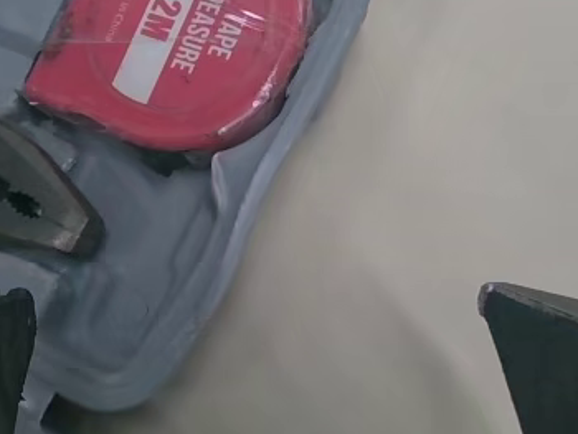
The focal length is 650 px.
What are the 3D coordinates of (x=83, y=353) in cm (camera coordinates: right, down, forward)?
(-4.8, 3.2, 14.5)

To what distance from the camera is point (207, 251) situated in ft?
0.500

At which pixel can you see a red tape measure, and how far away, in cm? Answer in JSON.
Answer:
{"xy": [170, 22], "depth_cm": 15.6}

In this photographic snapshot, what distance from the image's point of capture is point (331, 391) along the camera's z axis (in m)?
0.152

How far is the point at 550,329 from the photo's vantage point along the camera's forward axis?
0.085 metres

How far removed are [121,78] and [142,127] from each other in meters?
0.014

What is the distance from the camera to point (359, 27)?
0.160m

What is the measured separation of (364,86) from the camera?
0.170 m

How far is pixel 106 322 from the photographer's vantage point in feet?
0.491

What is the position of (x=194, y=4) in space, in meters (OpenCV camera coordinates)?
(-0.023, -0.051, 0.157)

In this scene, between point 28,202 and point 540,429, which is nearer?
point 540,429

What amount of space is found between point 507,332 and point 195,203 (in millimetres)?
84

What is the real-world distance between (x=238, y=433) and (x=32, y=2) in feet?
0.422

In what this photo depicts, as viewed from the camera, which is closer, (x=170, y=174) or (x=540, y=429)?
(x=540, y=429)

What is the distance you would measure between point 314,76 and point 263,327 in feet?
0.197

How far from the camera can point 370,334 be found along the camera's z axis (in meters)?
0.155

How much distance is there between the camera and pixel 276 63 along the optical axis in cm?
15.2
